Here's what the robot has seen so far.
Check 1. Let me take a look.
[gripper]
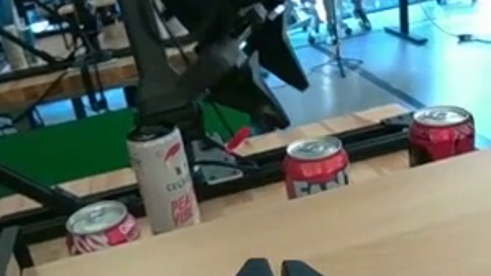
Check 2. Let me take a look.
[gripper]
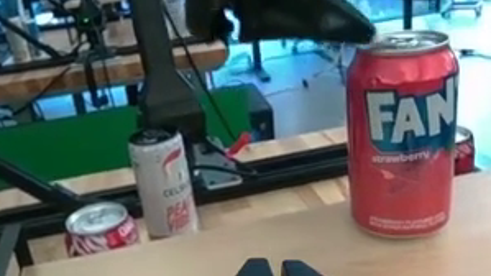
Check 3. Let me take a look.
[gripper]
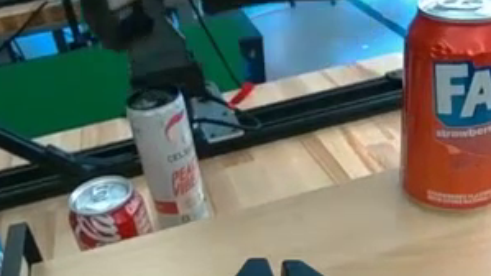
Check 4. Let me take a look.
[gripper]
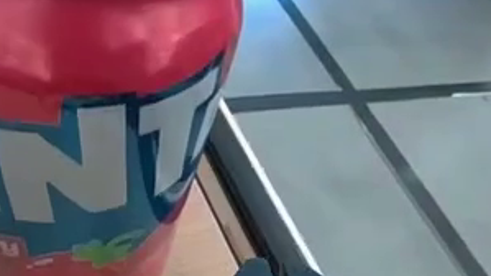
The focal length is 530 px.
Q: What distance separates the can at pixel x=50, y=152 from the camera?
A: Maybe 0.09 metres.
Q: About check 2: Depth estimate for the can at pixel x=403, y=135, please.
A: I'd say 0.31 metres.
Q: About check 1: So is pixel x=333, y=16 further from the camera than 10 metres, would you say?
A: No.
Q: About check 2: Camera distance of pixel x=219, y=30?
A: Looks like 0.32 metres.
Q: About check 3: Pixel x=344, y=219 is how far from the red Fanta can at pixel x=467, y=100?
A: roughly 0.10 metres
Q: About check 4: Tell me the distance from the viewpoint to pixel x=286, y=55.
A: Looks like 2.07 metres.
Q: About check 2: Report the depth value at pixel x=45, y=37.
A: It's 2.26 metres away.
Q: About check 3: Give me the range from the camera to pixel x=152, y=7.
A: 0.28 metres, roughly.
